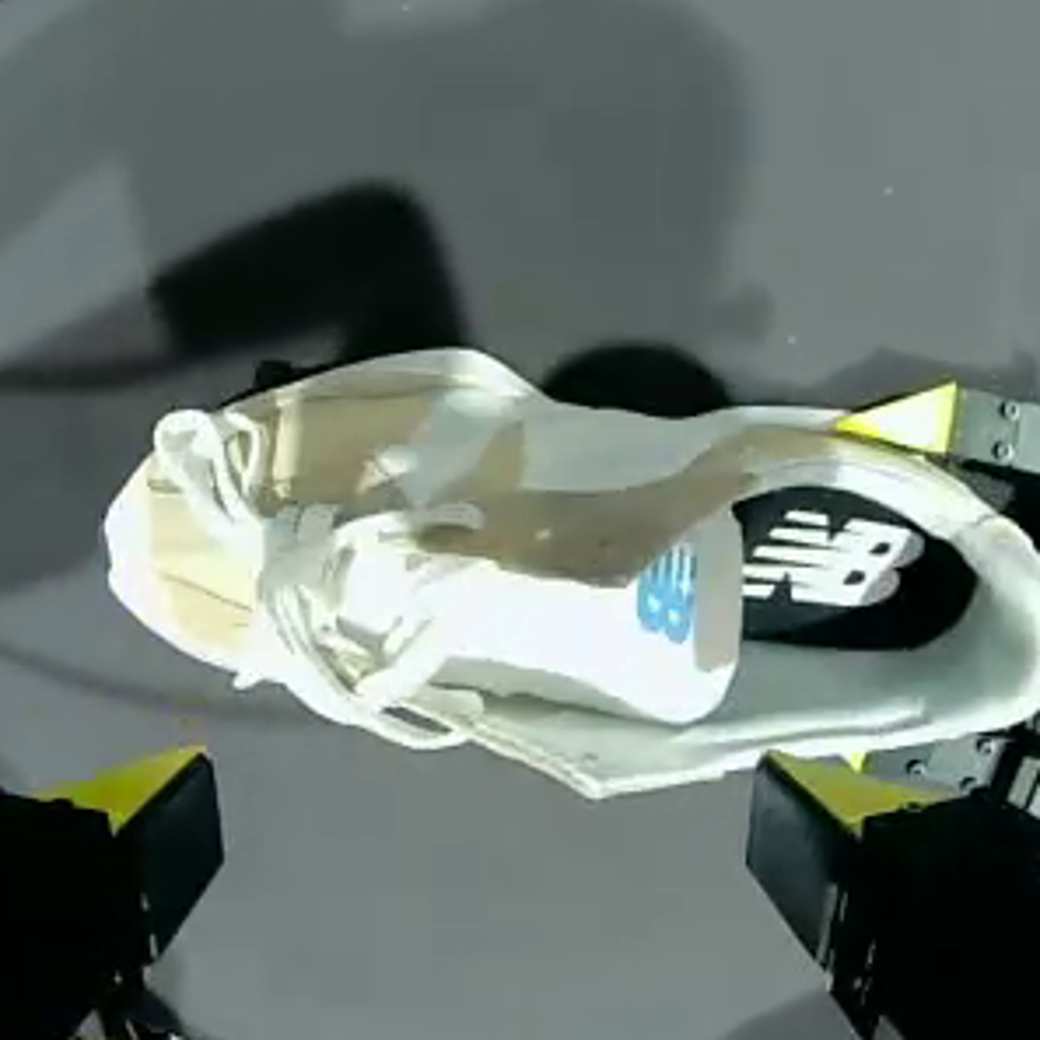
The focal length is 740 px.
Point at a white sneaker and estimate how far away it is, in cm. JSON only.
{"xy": [453, 555], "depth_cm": 16.4}
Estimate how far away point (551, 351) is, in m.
0.249
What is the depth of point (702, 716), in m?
0.176
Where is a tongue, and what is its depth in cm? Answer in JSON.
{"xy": [639, 649], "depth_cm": 16.2}
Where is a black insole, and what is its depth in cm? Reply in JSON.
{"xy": [842, 572], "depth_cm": 20.9}
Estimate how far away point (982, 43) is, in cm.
20.6
